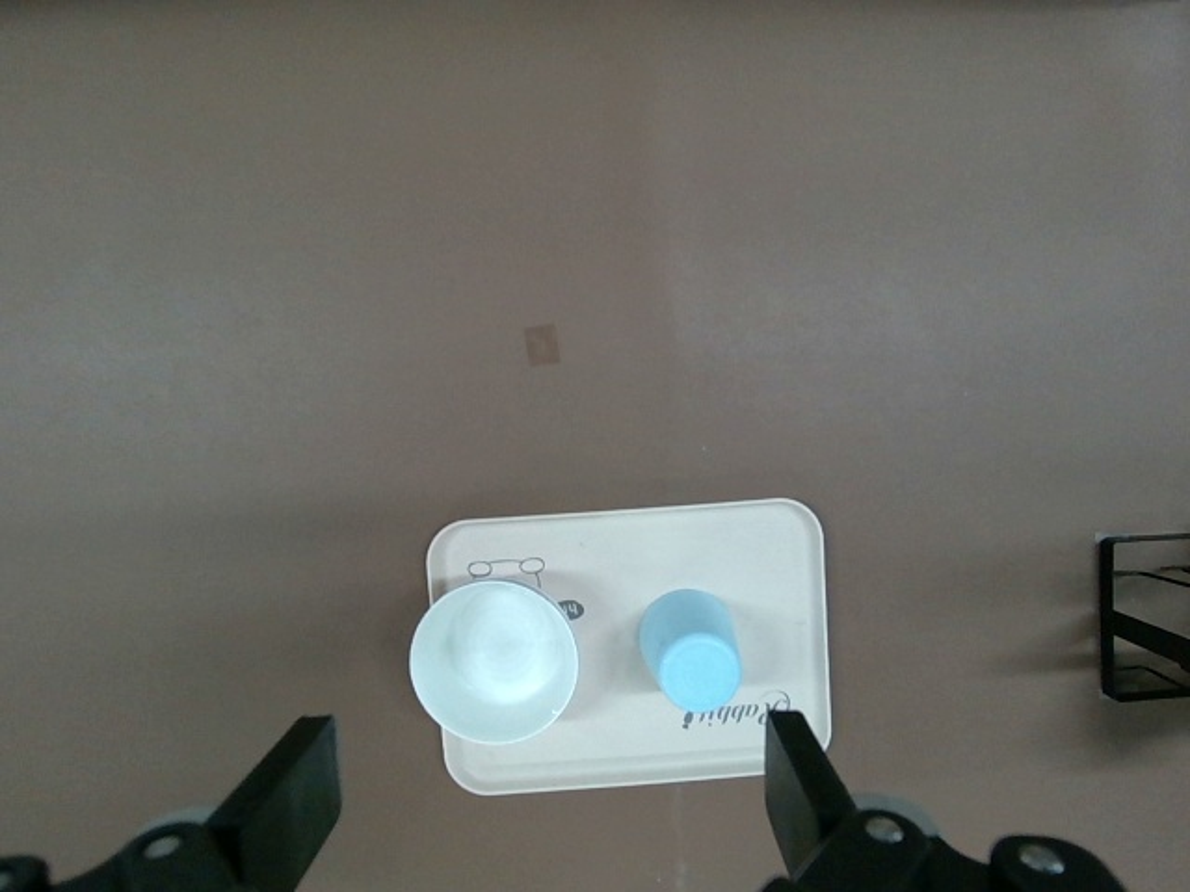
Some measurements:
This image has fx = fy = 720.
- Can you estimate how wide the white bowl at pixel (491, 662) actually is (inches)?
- About 4.7 in, judging by the image.
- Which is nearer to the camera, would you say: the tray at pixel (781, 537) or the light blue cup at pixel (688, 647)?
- That's the light blue cup.
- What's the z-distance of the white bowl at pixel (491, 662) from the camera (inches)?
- Its depth is about 21.7 in.
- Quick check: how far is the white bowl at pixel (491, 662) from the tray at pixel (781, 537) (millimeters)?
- About 244 mm, straight-line.
